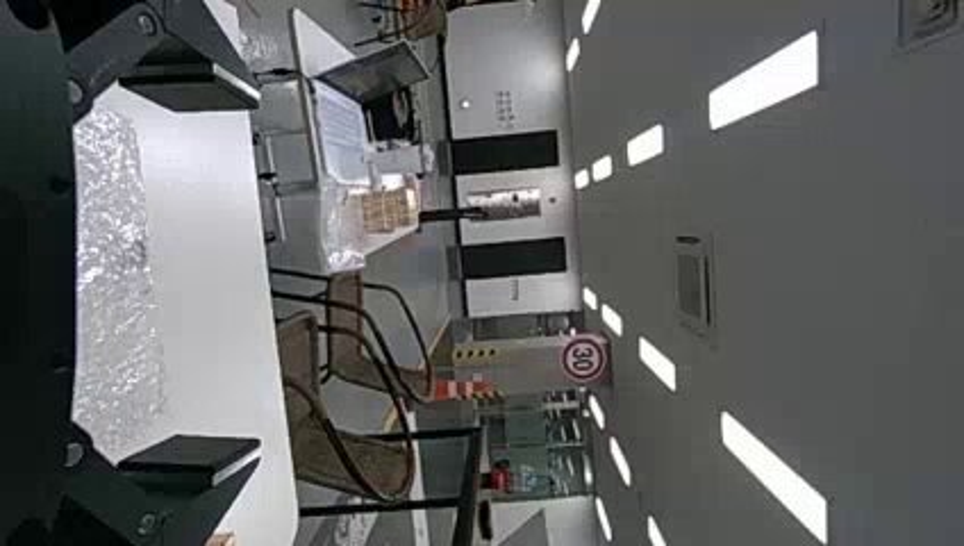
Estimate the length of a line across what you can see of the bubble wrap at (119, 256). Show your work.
Actual size ≈ 25.4 cm
Edges: (119, 114), (119, 449)
Size in pixels = 449 − 114 = 335 px
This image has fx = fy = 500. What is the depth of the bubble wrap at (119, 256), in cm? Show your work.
Distance = focal length × actual size / size in pixels = 500 × 25.4 / 335 = 37.9 cm
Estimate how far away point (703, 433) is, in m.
4.342
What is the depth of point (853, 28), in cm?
214.8
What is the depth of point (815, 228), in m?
2.541
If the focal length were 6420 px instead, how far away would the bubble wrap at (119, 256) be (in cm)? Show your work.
Distance = focal length × actual size / size in pixels = 6420 × 25.4 / 335 = 486.8 cm
